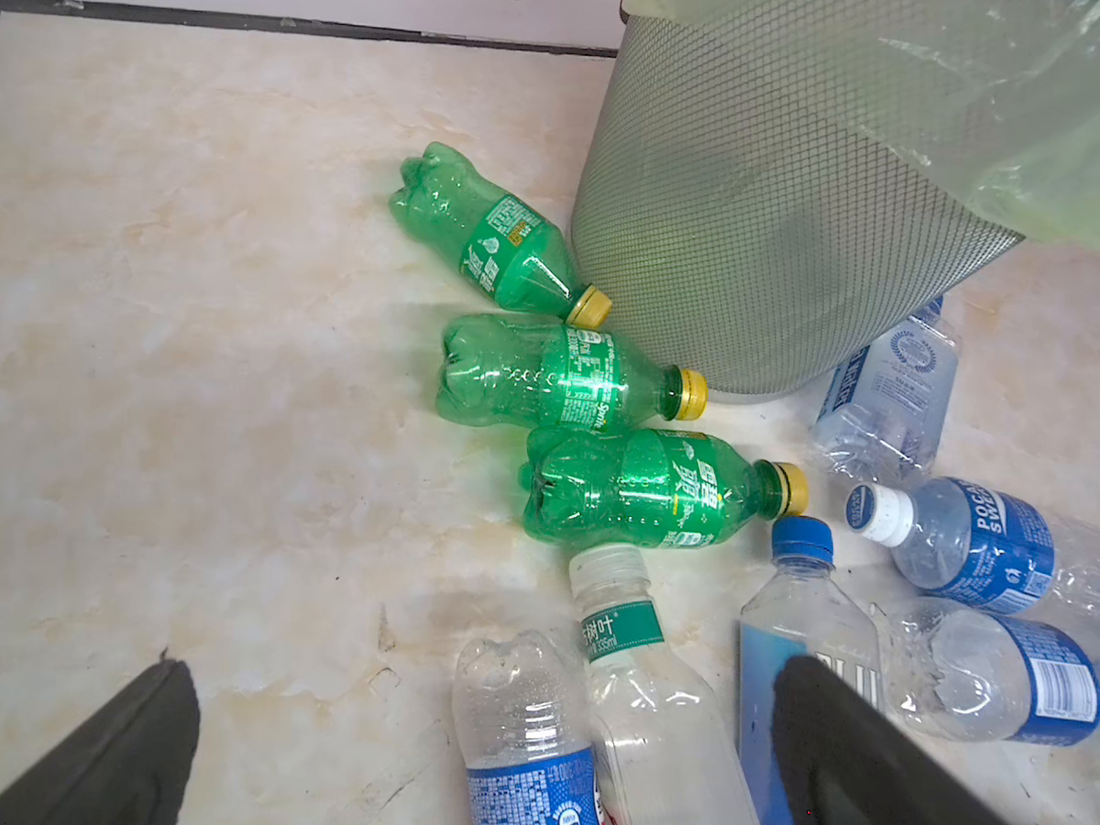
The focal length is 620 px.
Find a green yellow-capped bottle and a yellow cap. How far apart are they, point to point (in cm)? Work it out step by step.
Green yellow-capped bottle: pixel (533, 371), depth ~ 34.5 cm
Yellow cap: pixel (593, 307), depth ~ 38.7 cm
Gap across the image ~ 5.5 cm
Depth gap = 38.7 - 34.5 = 4.2 cm
Straight-line distance = sqrt(gap across the image**2 + depth gap**2) = sqrt(5.5**2 + 4.2**2) = 6.9 cm
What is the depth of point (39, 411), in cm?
34.2
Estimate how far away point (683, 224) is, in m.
0.322
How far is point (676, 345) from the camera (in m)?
0.384
